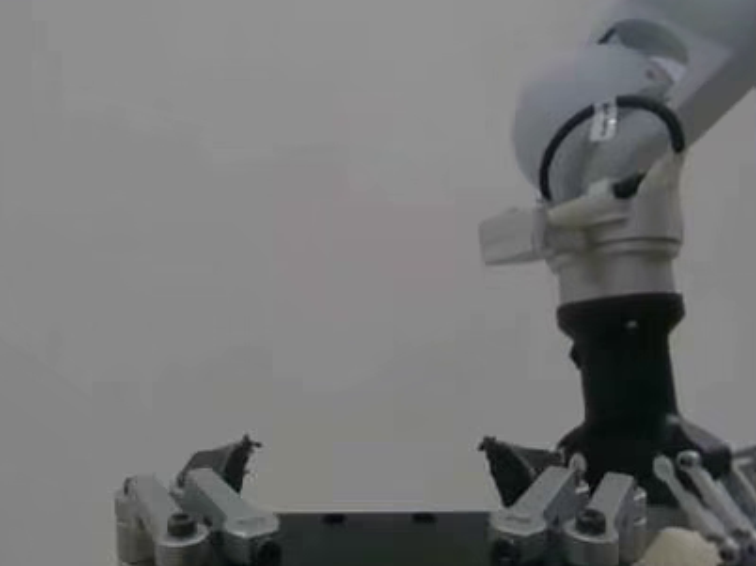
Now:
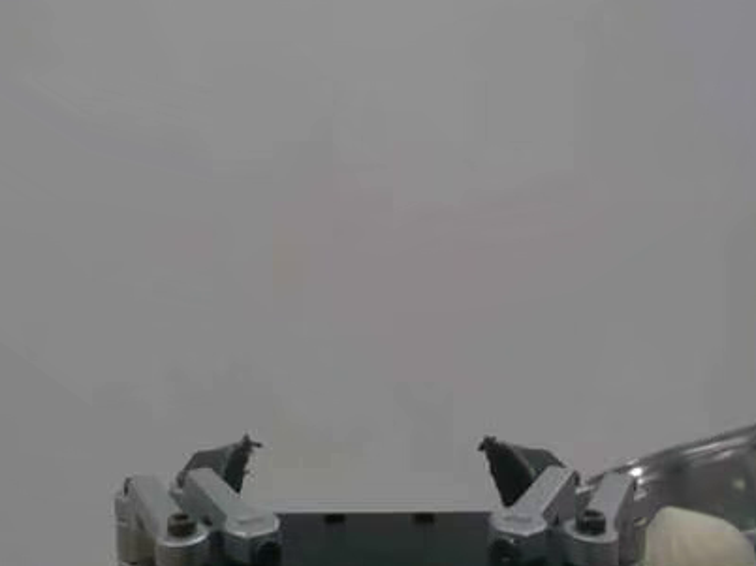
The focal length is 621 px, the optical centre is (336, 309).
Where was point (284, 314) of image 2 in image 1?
[288, 326]
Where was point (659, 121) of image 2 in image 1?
hidden
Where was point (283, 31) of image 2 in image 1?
[292, 44]
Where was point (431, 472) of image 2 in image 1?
[432, 487]
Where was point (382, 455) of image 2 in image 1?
[384, 469]
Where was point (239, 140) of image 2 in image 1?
[247, 151]
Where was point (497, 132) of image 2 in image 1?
[503, 148]
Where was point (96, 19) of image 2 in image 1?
[108, 30]
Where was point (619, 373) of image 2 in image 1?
hidden
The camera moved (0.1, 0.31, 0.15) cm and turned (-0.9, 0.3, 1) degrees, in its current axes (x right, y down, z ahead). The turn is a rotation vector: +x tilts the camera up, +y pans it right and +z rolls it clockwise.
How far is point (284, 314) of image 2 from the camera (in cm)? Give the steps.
Same point in image 1: (288, 326)
Lens distortion: small
With the camera's turn undone = (288, 326) rotated by (0.9, -0.3, -1) degrees = (285, 317)
Parallax in y = 317 − 314 = 3 px, too small to triangulate
Depth ≈ 64.7 cm
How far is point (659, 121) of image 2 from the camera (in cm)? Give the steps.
Same point in image 1: hidden, so can't triangulate
Depth ≈ 75.4 cm
